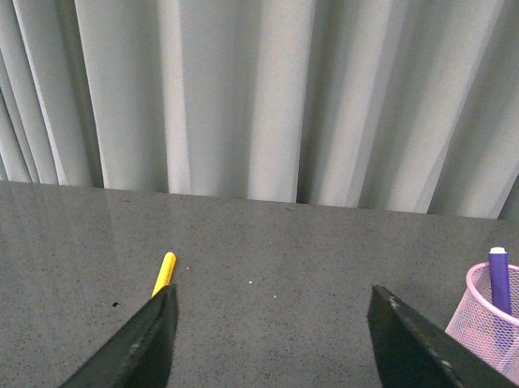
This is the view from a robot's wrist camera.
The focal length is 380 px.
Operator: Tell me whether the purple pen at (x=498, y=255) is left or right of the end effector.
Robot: right
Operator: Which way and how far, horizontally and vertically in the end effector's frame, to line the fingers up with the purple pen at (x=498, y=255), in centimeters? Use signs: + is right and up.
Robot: [25.0, -14.1]
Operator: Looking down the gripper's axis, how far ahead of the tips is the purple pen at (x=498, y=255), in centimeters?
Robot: 22.0
